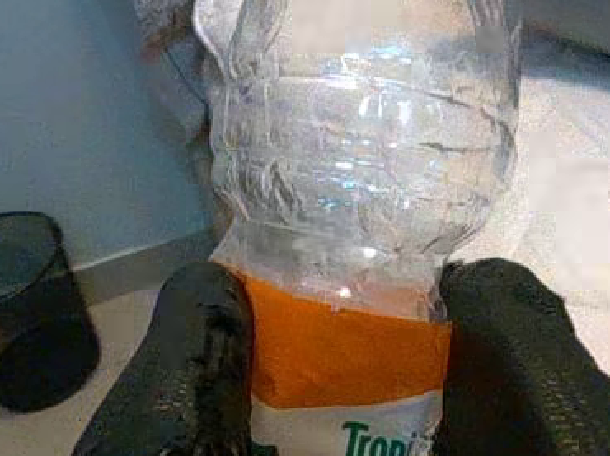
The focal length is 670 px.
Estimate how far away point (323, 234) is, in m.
0.087
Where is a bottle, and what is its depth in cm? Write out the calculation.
Position in the image: (363, 129)
Edge pixels: (225, 236), (469, 236)
Size in the image = 469 - 225 = 244 px
Real size ≈ 3.4 cm
Distance = focal length · real size / size in the image = 670 · 3.4 / 244 = 9.3 cm
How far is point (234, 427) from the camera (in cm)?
7.7
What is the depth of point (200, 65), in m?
0.870
